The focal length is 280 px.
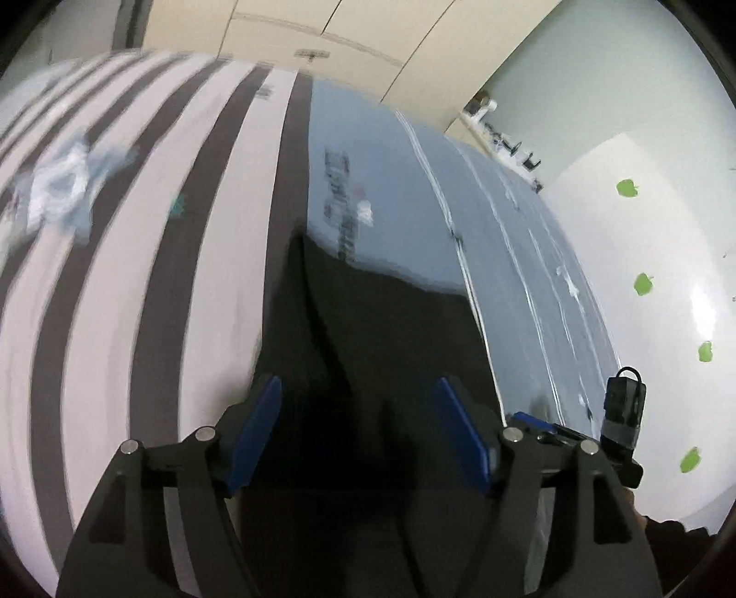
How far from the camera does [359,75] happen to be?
926 millimetres

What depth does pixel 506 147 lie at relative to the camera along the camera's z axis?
925 millimetres

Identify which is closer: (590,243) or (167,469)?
(167,469)

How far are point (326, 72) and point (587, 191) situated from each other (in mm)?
1167

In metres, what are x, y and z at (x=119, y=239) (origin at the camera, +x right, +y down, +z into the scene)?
(-0.233, -0.061, 0.196)

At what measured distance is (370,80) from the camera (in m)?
0.954

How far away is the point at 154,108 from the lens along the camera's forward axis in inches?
10.65

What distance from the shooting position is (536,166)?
96.7 cm

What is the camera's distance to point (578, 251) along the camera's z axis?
0.815 m

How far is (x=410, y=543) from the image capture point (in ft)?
0.495

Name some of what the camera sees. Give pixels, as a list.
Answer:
- black garment (381, 331)
- blue-grey sheet (395, 183)

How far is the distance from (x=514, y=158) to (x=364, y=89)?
2.330 feet

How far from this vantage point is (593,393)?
17.37 inches

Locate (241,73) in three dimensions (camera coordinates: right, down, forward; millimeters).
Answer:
(-245, -473, 401)

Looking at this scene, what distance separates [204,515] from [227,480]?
16 millimetres

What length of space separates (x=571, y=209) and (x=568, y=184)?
125mm
